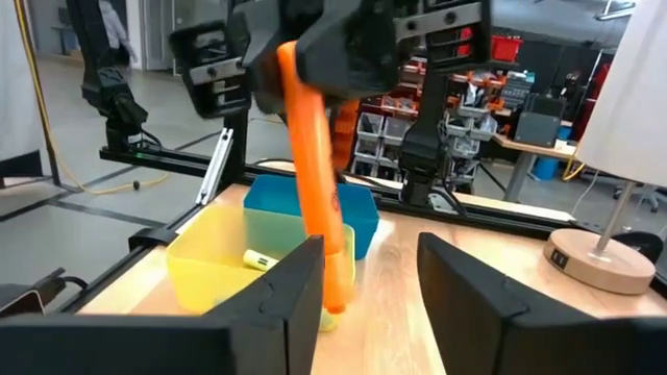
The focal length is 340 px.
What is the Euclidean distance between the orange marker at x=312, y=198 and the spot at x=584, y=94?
About 4.43 metres
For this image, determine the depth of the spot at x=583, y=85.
About 3.53 metres
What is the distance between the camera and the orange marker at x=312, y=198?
About 0.14 metres
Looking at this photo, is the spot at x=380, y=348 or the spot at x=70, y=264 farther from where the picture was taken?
The spot at x=70, y=264
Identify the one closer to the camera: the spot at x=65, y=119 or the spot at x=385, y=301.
The spot at x=385, y=301
